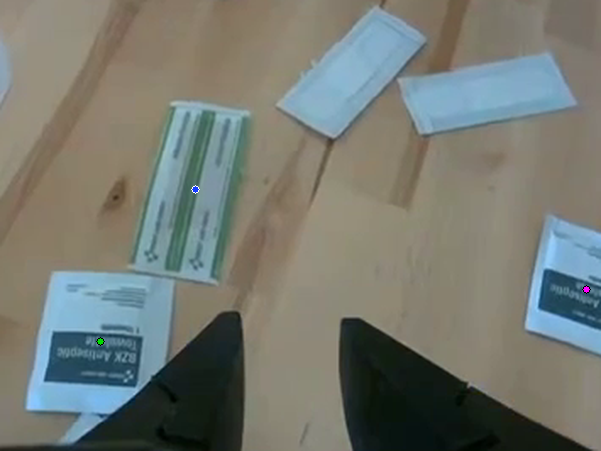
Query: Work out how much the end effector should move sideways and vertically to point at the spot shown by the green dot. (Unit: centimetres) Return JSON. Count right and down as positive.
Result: {"right_cm": -7.0, "down_cm": 5.7}
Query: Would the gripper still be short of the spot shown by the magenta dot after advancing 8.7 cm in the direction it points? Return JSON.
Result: {"answer": true}
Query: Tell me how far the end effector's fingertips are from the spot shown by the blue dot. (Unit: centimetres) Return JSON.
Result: {"answer_cm": 15.2}
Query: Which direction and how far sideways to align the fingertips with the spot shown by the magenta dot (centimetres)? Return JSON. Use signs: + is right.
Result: {"right_cm": 13.9}
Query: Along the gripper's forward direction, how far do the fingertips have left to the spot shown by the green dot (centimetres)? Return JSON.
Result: {"answer_cm": 9.7}
